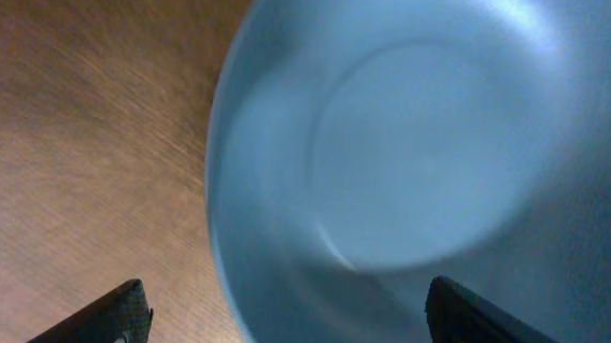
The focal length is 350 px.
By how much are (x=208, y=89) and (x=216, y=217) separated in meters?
0.061

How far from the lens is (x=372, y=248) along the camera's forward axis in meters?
0.167

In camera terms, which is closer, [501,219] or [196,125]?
[196,125]

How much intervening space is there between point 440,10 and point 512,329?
142mm

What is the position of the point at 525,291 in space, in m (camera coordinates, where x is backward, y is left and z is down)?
(-0.170, -0.105, 0.058)

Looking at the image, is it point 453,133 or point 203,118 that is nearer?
point 203,118

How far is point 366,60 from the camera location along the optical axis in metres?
0.157

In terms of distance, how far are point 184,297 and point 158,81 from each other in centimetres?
9.1

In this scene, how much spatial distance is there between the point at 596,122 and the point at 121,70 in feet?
0.704

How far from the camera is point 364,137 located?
0.164 meters

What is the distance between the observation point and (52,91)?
12.7 centimetres

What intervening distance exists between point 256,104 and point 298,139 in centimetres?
2.8

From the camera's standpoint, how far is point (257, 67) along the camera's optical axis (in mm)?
121

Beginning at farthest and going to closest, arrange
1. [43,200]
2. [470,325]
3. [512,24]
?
[512,24], [43,200], [470,325]

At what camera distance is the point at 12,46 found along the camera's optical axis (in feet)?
0.403

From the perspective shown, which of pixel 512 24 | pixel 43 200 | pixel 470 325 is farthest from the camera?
pixel 512 24

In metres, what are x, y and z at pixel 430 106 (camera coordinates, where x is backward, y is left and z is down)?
(-0.171, -0.060, -0.031)

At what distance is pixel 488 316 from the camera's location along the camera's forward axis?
71 mm

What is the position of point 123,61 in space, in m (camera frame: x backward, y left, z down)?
(-0.134, 0.072, -0.043)

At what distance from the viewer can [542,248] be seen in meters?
0.176

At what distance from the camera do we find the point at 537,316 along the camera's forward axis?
0.163m

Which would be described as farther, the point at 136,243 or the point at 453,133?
the point at 453,133

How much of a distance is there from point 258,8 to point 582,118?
0.165m
